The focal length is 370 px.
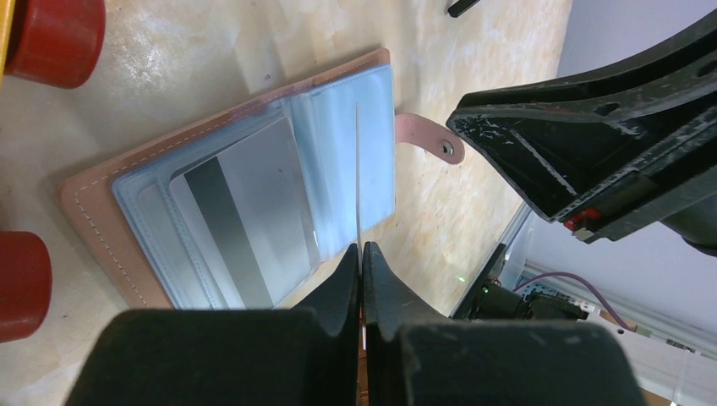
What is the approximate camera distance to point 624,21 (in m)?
0.496

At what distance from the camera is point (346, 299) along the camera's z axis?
8.8cm

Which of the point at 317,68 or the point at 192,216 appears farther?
the point at 317,68

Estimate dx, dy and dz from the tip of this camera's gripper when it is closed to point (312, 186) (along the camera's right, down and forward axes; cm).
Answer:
(-2.5, -2.7, 2.4)

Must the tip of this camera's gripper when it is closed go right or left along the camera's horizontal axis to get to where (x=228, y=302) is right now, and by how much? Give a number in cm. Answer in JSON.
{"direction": "left", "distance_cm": 5.7}

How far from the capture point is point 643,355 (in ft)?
1.334

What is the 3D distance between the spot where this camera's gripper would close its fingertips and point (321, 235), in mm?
49

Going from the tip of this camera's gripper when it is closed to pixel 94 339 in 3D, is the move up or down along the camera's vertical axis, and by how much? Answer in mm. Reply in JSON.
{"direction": "down", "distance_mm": 28}

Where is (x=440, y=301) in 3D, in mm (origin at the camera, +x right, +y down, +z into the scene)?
(95, 122, 452)

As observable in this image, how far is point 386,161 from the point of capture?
21.0cm

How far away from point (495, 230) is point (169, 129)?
519 millimetres

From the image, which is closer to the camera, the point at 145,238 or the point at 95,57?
the point at 95,57

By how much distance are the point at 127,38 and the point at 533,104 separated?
0.551 feet

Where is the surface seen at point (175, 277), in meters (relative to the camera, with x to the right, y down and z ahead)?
(-0.068, 0.027, 0.131)

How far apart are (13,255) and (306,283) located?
5.56 inches

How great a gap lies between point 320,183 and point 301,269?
0.046 meters

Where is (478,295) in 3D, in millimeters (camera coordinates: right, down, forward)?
(172, 139, 549)

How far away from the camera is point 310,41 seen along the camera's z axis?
0.516ft

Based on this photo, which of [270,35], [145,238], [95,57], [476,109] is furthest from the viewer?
[476,109]

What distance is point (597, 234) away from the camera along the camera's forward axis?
0.588 ft

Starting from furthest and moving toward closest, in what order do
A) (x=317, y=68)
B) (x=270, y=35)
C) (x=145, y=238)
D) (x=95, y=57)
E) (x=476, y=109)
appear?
(x=476, y=109), (x=317, y=68), (x=270, y=35), (x=145, y=238), (x=95, y=57)

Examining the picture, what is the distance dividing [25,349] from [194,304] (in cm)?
4.8

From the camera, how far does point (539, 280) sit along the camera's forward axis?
2.729 feet

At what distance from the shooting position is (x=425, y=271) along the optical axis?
14.62 inches

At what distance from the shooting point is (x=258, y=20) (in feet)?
0.442

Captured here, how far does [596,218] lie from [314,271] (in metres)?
0.147
